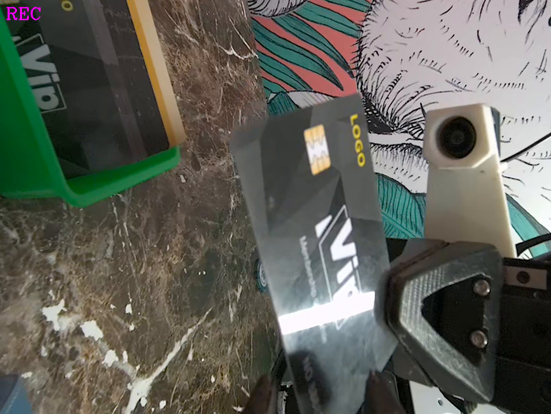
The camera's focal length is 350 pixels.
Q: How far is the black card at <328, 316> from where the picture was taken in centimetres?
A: 9.4 cm
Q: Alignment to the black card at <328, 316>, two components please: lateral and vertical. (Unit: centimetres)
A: 0.4 cm right and 1.7 cm up
